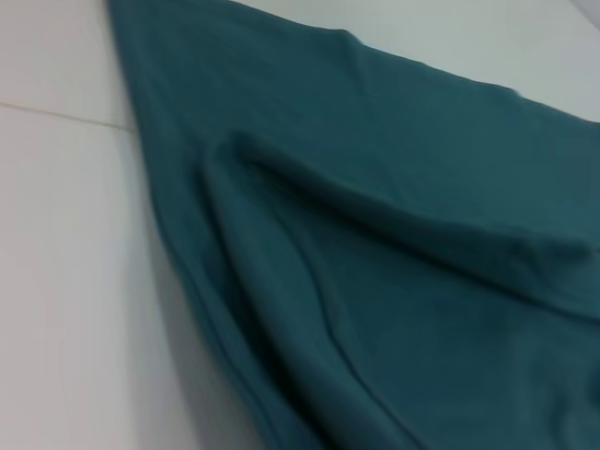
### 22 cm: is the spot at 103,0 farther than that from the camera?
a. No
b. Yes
b

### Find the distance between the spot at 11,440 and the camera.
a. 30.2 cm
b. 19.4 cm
b

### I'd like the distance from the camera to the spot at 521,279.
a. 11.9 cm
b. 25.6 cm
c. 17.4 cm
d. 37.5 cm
d

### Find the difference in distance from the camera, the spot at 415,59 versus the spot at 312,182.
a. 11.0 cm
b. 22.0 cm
b

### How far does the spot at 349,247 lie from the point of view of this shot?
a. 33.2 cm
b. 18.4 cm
a

